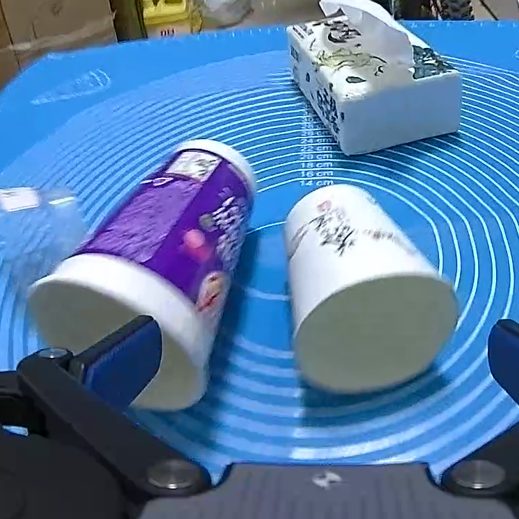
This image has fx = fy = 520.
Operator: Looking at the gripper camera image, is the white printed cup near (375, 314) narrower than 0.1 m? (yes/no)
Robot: Yes
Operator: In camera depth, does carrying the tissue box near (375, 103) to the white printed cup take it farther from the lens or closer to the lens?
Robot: Closer
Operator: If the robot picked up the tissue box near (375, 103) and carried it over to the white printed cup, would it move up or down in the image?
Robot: Down
